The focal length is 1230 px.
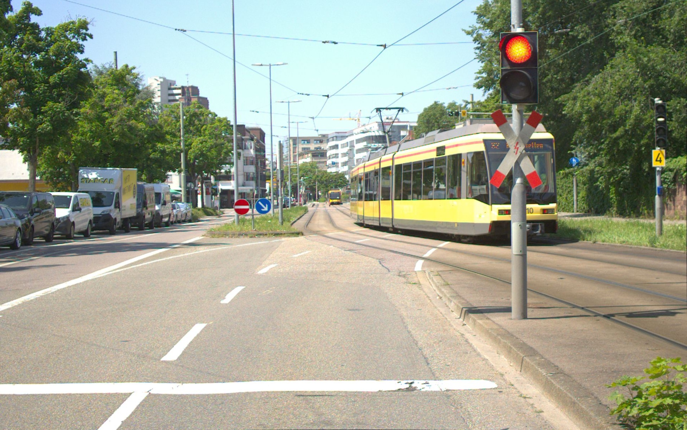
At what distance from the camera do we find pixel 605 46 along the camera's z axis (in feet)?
179

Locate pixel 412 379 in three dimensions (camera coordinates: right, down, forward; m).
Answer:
(0.57, 1.36, 9.97)

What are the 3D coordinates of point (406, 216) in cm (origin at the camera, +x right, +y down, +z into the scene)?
(236, 23, 4455)

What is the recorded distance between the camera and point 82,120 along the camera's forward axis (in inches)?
2131

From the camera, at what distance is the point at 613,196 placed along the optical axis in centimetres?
6156

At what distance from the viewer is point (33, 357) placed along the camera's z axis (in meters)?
11.5

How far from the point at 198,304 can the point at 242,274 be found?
237 inches

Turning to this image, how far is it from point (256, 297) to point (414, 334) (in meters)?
5.35

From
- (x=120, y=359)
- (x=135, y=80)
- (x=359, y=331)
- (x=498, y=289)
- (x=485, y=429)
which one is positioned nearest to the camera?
(x=485, y=429)

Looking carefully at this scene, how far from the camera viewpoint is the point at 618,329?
40.0 ft

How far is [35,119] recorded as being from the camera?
45903 mm

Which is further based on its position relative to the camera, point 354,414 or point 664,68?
point 664,68

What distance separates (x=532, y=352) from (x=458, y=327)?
10.4ft

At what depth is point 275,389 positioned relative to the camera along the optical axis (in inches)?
372

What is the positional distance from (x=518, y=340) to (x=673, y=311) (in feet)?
11.0

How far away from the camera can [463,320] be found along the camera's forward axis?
47.2 ft

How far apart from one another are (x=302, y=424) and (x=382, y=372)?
234cm

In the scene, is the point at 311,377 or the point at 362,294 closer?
the point at 311,377

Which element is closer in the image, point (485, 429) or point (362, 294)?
point (485, 429)

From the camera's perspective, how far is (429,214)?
39890 mm

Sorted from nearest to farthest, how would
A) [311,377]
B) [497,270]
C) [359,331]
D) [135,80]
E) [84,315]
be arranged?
[311,377]
[359,331]
[84,315]
[497,270]
[135,80]

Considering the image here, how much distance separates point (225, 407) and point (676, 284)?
35.4ft

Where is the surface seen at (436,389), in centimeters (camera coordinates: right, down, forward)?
(73, 136, 942)
